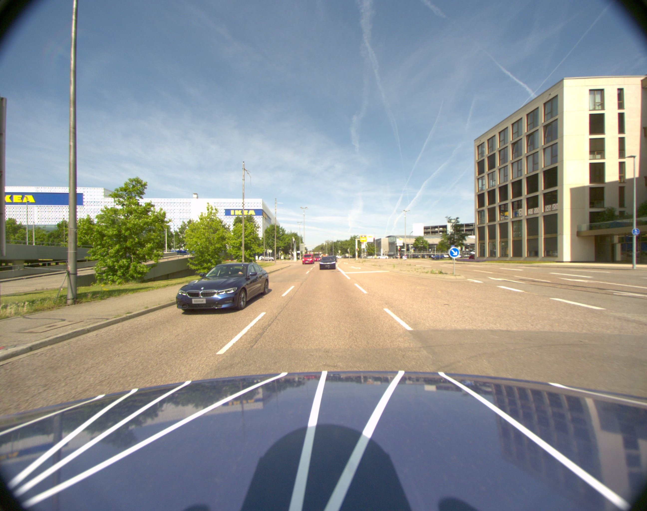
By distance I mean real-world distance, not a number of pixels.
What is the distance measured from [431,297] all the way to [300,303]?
5.30 meters

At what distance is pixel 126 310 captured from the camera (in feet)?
23.8

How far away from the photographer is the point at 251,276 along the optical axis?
8226 millimetres

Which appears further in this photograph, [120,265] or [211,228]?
[211,228]

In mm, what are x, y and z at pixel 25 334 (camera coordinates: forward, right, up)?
(5076, -6696, -1704)

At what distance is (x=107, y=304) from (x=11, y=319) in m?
2.15

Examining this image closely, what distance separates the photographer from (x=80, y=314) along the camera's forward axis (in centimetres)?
682

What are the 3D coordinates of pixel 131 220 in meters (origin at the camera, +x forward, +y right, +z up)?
(13.72, -11.68, 2.28)

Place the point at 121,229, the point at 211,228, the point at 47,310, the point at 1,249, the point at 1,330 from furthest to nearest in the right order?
1. the point at 211,228
2. the point at 121,229
3. the point at 47,310
4. the point at 1,249
5. the point at 1,330

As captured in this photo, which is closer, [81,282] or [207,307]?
[207,307]

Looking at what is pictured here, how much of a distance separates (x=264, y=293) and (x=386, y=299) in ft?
16.4

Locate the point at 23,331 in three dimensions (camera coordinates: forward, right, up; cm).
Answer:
(525, -698, -169)

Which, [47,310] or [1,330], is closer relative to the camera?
[1,330]

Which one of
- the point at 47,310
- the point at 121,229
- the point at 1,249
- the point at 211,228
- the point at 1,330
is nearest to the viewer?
the point at 1,330

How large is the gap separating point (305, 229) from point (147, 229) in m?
47.1

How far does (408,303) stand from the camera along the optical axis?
8.11m

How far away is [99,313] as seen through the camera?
22.6ft

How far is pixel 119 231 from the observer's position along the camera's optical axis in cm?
1330

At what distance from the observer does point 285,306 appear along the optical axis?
7.95 metres

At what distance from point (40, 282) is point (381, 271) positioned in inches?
1070

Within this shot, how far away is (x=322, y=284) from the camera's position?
13687 millimetres

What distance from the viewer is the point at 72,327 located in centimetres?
553

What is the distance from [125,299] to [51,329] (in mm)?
3994
